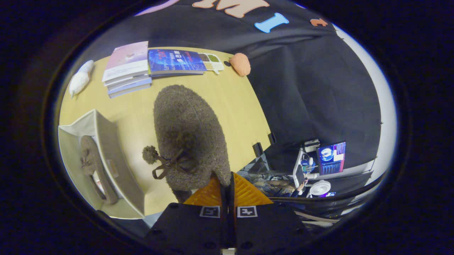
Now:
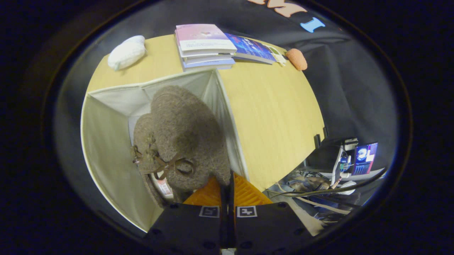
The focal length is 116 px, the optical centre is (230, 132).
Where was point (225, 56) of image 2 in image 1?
[141, 77]
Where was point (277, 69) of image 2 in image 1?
[209, 78]
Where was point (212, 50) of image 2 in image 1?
[127, 76]
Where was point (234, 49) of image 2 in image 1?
[147, 69]
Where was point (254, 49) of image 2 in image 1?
[179, 62]
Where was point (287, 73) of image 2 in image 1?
[221, 81]
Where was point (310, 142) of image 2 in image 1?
[246, 152]
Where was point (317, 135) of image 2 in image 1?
[258, 143]
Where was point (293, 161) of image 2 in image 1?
hidden
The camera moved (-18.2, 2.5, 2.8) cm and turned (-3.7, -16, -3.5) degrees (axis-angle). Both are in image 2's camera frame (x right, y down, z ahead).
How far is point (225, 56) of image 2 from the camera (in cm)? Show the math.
In image 1: (141, 77)
Lens distortion: too large to triangulate
Depth by eye: about 27.7 cm
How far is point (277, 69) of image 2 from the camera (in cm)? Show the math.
In image 1: (209, 78)
Lens distortion: too large to triangulate
Depth by eye: about 45.7 cm
